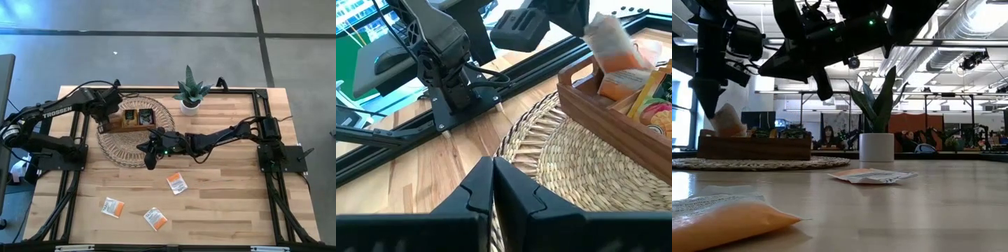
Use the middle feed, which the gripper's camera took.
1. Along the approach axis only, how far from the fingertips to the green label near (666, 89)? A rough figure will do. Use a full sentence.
The green label near (666, 89) lies ahead of the gripper tips, along the gripper axis, by 12 centimeters.
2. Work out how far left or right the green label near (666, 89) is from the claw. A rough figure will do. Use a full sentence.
Lining my fingers up with the green label near (666, 89) takes a sideways move of 18 centimeters right.
